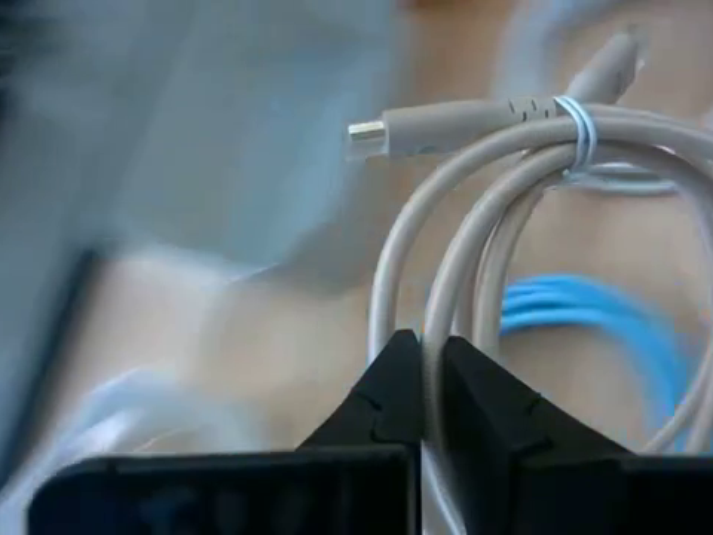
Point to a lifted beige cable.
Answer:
(636, 152)

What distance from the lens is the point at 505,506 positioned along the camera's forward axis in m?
0.060

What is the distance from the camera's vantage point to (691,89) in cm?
24.3

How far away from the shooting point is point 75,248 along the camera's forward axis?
0.401 metres

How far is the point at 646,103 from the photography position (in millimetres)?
251

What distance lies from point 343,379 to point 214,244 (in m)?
0.136

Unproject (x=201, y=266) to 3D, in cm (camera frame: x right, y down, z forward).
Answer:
(-10.8, 0.0, 34.8)

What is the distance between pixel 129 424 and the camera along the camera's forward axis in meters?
0.331

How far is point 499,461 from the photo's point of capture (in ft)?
0.204

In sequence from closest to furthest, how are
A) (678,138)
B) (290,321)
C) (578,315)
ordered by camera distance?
(678,138)
(578,315)
(290,321)

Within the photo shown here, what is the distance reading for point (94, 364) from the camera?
364mm

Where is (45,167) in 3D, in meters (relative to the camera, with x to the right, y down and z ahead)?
(-0.276, -0.089, 0.448)

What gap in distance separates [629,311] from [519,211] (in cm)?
14.3

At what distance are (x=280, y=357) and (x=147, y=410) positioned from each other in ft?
0.338

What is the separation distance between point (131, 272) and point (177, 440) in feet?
0.441

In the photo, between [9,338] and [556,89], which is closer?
[556,89]

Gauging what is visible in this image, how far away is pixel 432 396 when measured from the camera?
0.094m

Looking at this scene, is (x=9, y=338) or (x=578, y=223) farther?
(x=9, y=338)
